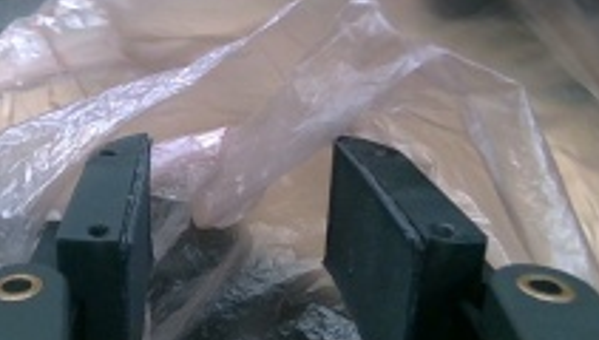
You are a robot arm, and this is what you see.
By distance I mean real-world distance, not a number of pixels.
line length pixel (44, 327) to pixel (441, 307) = 1.8 in
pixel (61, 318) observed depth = 2.3 in
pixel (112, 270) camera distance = 2.7 in
